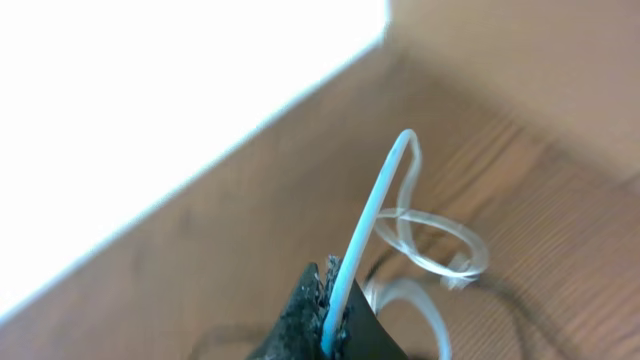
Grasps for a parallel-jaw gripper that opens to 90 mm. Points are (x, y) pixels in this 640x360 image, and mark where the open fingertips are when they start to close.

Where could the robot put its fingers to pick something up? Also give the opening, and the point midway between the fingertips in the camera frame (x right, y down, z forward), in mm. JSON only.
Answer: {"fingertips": [[368, 179], [401, 184]], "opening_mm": 43, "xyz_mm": [89, 4, 429]}

